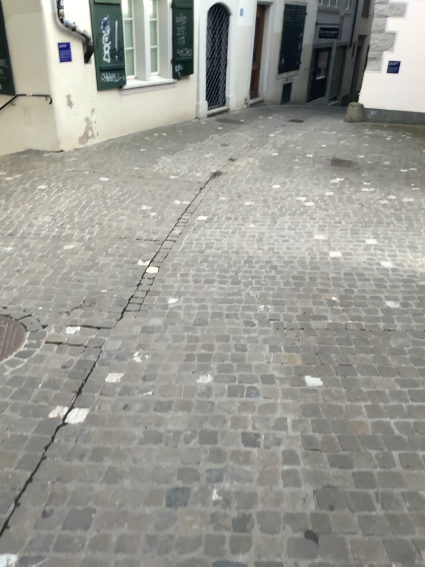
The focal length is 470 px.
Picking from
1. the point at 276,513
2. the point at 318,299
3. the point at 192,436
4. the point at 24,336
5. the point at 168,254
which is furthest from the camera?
the point at 168,254

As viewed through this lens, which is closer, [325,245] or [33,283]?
[33,283]

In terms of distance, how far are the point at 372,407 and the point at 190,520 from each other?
1031 mm

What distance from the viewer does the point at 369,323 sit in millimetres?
2988

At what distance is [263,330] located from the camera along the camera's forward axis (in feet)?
9.62

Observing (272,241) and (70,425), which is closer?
(70,425)

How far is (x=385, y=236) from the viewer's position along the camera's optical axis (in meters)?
4.41

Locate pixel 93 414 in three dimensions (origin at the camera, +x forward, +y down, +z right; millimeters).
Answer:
(2207, 644, -558)

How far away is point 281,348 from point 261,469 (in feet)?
3.13

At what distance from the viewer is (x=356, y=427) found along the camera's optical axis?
209cm

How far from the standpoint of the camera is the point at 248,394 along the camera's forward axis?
2.33m

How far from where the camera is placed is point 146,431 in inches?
82.3

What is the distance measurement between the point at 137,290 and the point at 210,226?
4.80 ft

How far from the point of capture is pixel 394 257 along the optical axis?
400 centimetres

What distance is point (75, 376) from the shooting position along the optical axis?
8.16 ft

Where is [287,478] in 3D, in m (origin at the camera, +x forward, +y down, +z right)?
(1.83, 0.78, 0.30)

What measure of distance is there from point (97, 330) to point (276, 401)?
1261 millimetres

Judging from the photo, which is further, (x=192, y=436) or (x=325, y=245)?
(x=325, y=245)

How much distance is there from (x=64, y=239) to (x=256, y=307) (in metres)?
2.08

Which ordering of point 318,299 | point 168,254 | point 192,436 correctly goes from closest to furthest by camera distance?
1. point 192,436
2. point 318,299
3. point 168,254

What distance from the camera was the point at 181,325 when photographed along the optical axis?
3008 millimetres

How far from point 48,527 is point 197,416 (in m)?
0.77

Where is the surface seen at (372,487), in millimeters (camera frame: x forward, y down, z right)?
(1786, 799, 610)
